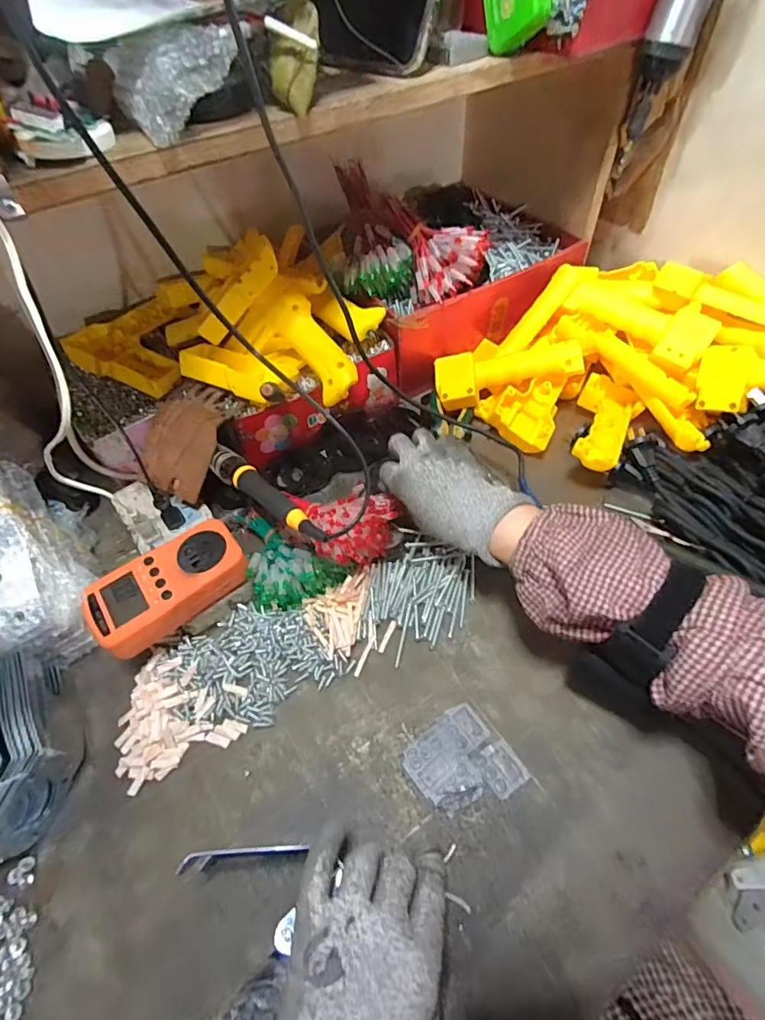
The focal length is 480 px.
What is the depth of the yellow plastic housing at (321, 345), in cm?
50.7
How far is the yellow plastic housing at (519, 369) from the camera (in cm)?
55.4
